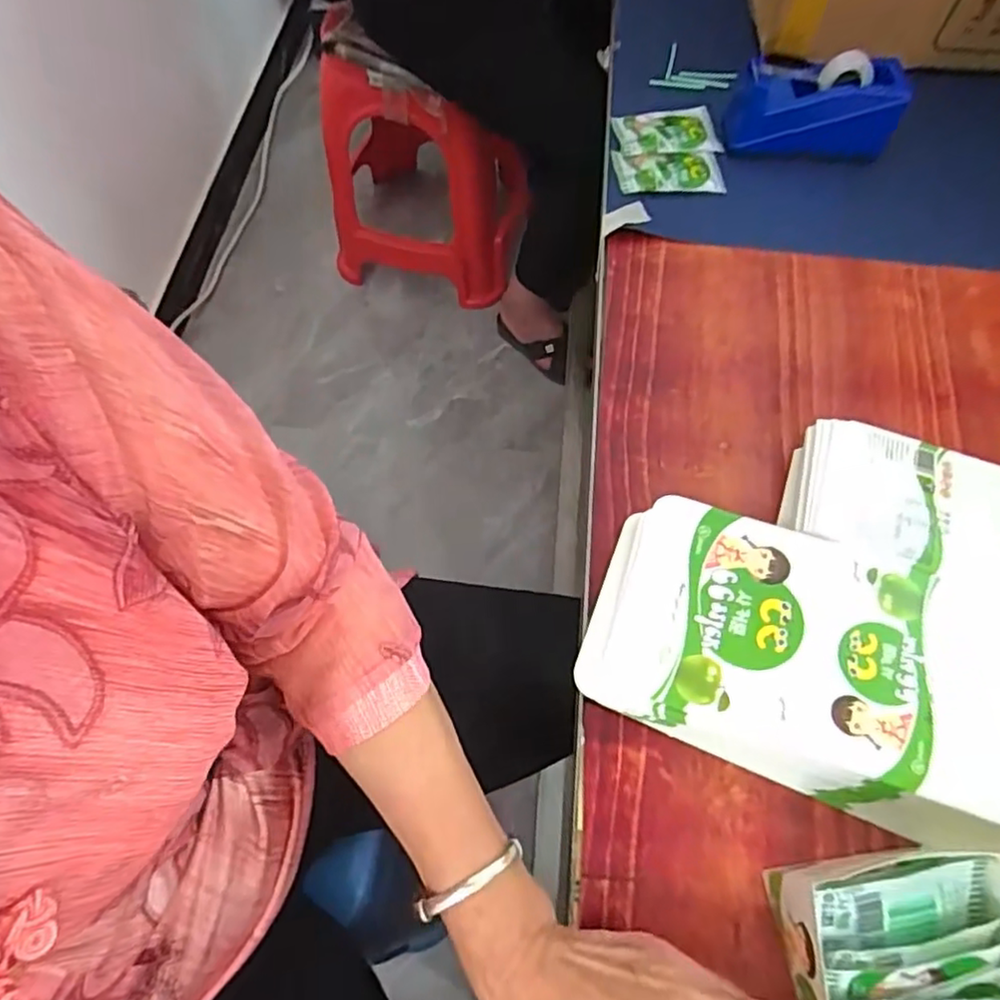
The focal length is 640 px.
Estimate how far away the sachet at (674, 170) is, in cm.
62.7
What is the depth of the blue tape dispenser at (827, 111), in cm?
61.3
